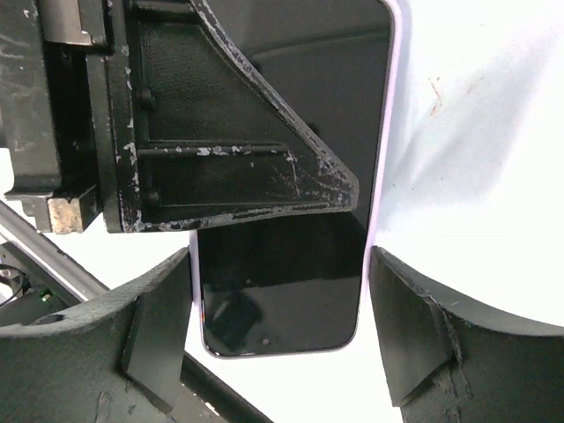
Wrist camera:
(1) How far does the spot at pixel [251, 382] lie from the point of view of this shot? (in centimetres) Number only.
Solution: 25.6
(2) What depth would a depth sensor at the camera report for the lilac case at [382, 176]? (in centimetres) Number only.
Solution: 14.0
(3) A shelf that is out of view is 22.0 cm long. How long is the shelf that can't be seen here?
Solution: The shelf is 22.0 cm long.
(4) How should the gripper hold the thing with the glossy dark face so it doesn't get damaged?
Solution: Grip it gently by its side edges and avoid pressing on or scraping the glossy face.
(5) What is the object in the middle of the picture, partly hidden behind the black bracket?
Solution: It looks like a phone with a dark, glossy screen and a pale lilac edge.
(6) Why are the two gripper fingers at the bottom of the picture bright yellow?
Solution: They aren't yellow; the two fingers at the bottom are dark grey or black.
